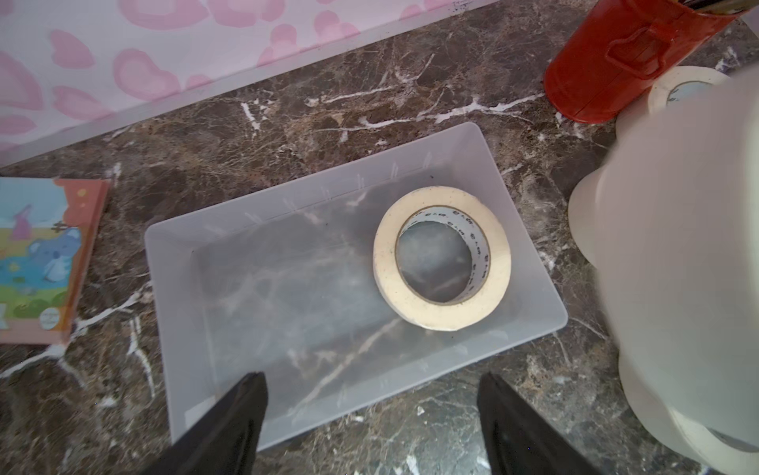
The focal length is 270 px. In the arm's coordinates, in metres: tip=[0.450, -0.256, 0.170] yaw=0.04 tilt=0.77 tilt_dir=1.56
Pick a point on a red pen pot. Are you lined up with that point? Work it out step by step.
Red pen pot: pixel (633, 38)
Where the gripper would land if lowered vertically: (364, 349)
Error right in the picture ~ 0.216 m
Error up in the picture ~ 0.228 m
Picture right, in the arm's axes = (cos(yaw), sin(yaw)) = (cos(0.04), sin(0.04)) = (0.999, 0.040)
Picture up, in the arm's axes = (-sin(yaw), cos(yaw)) = (-0.040, 0.999)
Move = error right * picture right + error up * picture up = 0.216 * (0.999, 0.040) + 0.228 * (-0.040, 0.999) = (0.207, 0.236) m
Target = tip + move = (0.450, -0.256) + (0.207, 0.236) = (0.657, -0.020) m
Length of the move = sqrt(0.207**2 + 0.236**2) = 0.314 m
Lined up (within 0.02 m)? 0.314 >= 0.02, so no
